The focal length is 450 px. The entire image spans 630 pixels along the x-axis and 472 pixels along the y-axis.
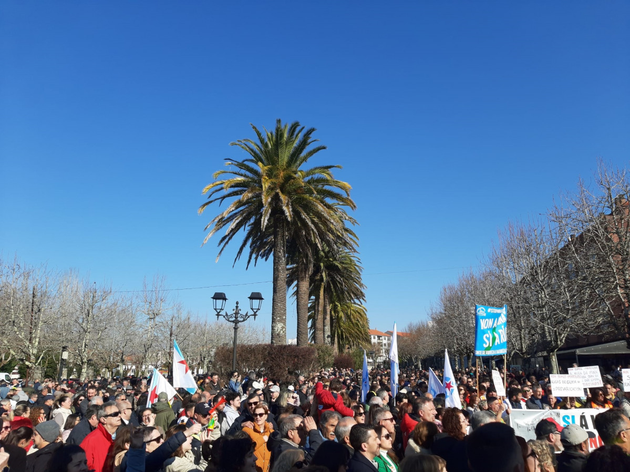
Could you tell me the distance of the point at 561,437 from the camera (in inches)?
174

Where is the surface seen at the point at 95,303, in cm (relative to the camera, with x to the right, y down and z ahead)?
(-1857, 568, 3788)

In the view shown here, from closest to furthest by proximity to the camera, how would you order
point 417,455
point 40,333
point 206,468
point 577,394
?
point 417,455 < point 206,468 < point 577,394 < point 40,333

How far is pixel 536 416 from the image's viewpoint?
8031mm

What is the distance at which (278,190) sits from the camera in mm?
21172

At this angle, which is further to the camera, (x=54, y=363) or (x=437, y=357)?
(x=437, y=357)

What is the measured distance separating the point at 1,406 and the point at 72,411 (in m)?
2.19

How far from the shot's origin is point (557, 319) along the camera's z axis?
2603cm

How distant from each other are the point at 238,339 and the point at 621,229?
54.9 m

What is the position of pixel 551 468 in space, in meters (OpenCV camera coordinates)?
(2.20, 2.16, 4.15)

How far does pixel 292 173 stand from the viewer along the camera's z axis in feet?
72.9

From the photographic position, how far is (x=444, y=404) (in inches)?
335

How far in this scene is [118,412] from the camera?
5594 mm

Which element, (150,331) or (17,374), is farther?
(150,331)

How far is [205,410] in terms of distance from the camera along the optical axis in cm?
647

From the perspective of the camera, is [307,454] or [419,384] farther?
[419,384]

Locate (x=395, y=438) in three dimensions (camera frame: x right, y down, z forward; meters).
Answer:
(1.22, 3.05, 6.73)

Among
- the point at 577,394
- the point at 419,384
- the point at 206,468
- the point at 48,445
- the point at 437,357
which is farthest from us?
the point at 437,357

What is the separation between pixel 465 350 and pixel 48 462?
43.6 metres

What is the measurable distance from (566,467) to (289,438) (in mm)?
2800

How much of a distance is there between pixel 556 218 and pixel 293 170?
13.9 meters

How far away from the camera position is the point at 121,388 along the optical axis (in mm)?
14961

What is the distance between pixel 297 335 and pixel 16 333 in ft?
74.2
